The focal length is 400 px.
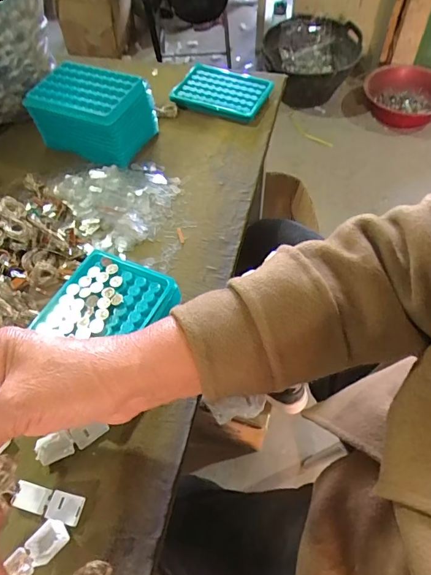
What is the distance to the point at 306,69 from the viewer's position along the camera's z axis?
6.274 ft

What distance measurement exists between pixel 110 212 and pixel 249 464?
29.88 inches

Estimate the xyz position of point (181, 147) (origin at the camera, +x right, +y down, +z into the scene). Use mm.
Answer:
(-46, -186, 531)

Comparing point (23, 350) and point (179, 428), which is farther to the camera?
point (179, 428)

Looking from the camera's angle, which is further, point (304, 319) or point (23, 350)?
point (304, 319)

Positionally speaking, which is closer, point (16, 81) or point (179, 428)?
point (179, 428)

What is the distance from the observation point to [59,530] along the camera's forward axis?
11.01 inches

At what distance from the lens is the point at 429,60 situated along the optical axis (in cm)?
174.2

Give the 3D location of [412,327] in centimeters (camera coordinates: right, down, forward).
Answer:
(13.3, 2.7, 27.0)

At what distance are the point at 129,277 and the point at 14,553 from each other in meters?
0.23

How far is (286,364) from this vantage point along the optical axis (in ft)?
0.84

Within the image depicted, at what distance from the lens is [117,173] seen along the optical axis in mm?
492

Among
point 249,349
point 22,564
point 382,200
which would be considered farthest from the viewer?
point 382,200

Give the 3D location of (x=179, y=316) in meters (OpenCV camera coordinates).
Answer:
(-0.022, 0.017, 0.243)

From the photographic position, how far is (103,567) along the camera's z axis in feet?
0.81

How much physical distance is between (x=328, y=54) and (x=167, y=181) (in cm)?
184.7

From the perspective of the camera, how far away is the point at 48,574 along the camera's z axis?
0.28 m

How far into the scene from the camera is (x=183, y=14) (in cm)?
163.7

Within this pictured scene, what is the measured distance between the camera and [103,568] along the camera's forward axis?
24.6 cm

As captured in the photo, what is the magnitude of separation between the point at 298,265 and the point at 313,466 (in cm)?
75.6

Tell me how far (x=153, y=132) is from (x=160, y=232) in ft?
0.58

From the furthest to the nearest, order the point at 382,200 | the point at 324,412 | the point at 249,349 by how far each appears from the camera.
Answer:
the point at 382,200
the point at 324,412
the point at 249,349

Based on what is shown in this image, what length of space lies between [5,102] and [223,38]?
1.64m
